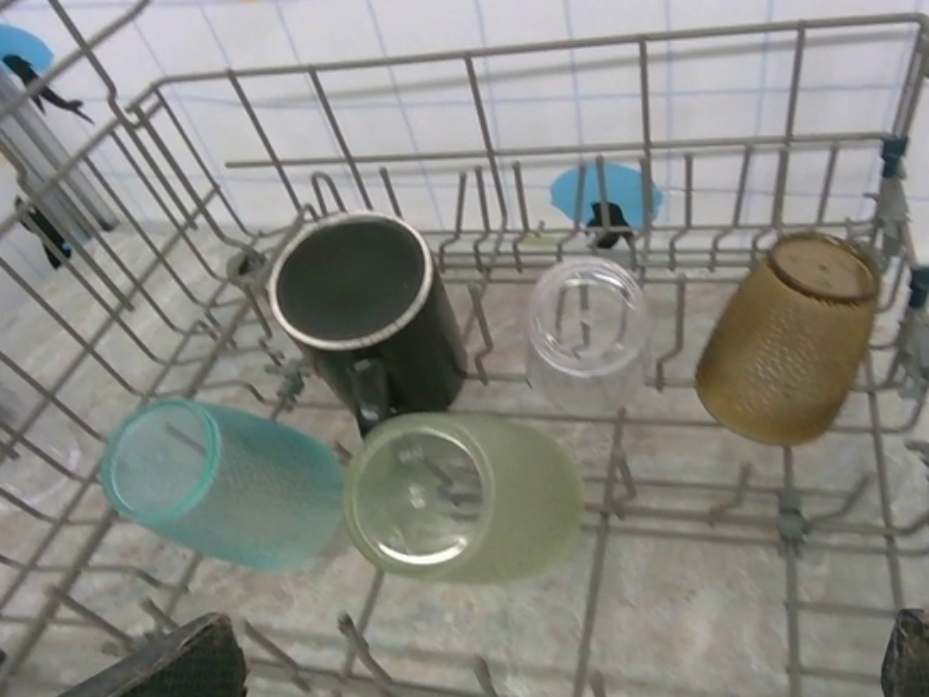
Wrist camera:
Verify: width of the amber tumbler at (792,335) > 0.031 m? Yes or no?
Answer:
Yes
Between the teal cup at (212,482) and the pale green cup at (466,499), which is at greater depth?
Answer:
teal cup
What length does the amber tumbler at (792,335) have, in meters?
Answer:
0.097
What's the range from the camera to the black mug at (364,305), in meters?
Answer:
0.312
